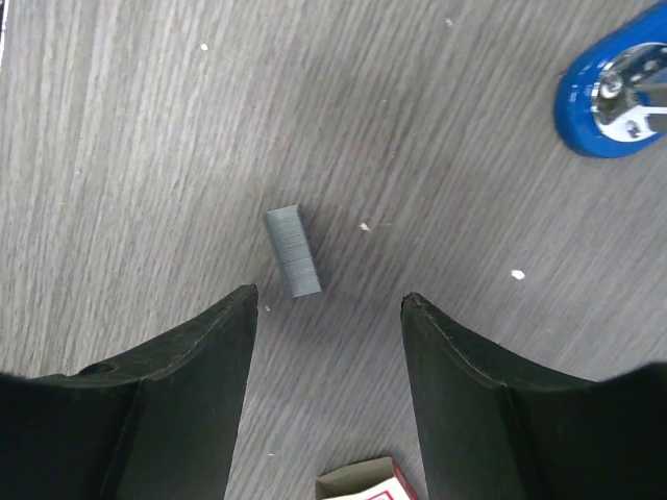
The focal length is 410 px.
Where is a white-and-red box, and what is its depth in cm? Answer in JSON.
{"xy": [373, 479], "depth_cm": 17.8}
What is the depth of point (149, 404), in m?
0.07
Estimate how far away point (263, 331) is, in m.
0.16
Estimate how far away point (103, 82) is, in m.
0.13
